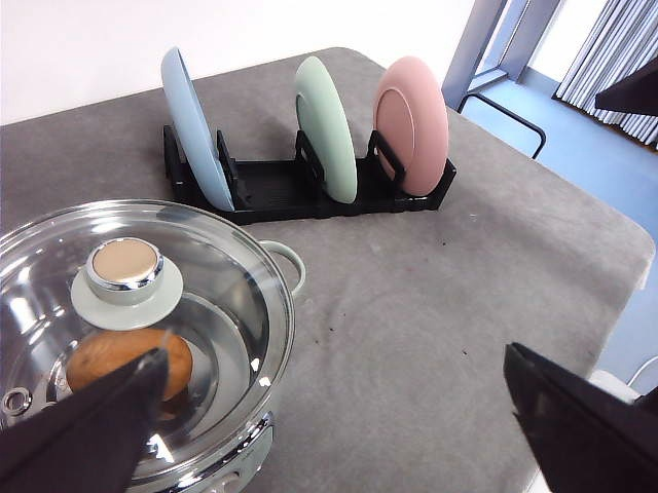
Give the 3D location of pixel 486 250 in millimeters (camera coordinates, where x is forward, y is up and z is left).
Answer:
(722, -7, -223)

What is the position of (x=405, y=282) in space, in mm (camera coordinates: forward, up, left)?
(632, -50, -86)

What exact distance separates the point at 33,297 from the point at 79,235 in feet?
0.20

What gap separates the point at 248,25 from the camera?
90.9 cm

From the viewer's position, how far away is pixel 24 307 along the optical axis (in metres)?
0.38

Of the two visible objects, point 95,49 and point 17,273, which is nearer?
point 17,273

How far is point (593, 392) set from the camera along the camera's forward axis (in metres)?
0.09

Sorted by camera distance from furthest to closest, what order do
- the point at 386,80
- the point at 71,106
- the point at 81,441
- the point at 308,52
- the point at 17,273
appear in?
the point at 308,52
the point at 71,106
the point at 386,80
the point at 17,273
the point at 81,441

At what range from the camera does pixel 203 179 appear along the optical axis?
0.53 meters

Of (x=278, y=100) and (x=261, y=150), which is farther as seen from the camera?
(x=278, y=100)

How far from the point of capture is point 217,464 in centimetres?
30.6

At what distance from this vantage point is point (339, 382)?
50.3cm

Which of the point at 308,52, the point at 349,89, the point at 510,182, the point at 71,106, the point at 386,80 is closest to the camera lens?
the point at 386,80

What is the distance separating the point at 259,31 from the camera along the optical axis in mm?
941

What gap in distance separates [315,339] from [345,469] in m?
0.14

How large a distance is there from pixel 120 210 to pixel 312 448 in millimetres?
283

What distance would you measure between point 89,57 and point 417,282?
1.949 ft

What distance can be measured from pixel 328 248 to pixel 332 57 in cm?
63.8

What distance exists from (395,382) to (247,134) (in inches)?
19.45

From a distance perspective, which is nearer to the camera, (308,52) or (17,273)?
(17,273)

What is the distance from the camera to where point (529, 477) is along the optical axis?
1.564 feet

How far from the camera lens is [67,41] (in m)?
0.67

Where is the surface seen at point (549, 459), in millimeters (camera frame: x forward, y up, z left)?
(95, -43, -42)
